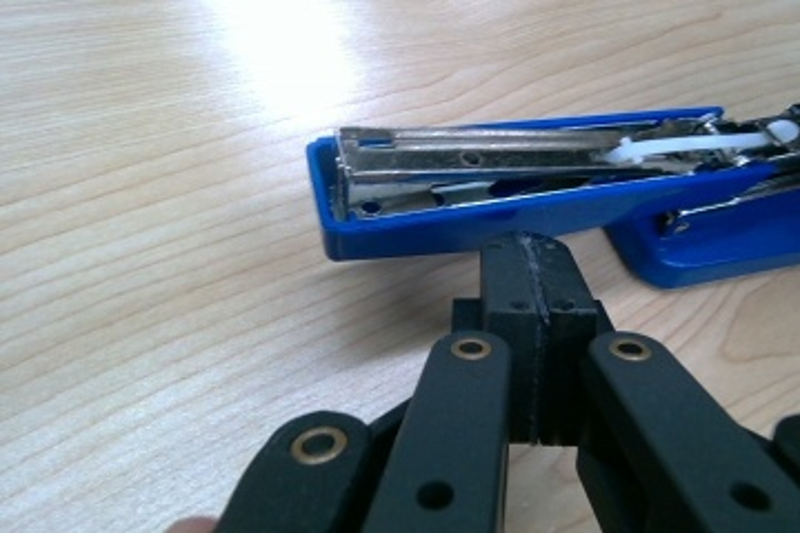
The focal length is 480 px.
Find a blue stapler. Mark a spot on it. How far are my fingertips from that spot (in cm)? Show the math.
Where the fingertips would meet: pixel (514, 275), depth ~ 11.2 cm
Blue stapler: pixel (721, 196), depth ~ 12.8 cm
Forward = object depth - fingertip depth = 12.8 - 11.2 = 1.6 cm
Right of the fingertips ~ 5.7 cm
Down from the fingertips ~ -2.1 cm
Straight-line distance = sqrt(forward**2 + right**2 + down**2) = sqrt(1.6**2 + 5.7**2 + (-2.1)**2) = 6.3 cm
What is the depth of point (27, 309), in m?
0.106
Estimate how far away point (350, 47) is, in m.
0.176
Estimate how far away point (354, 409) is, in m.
0.106
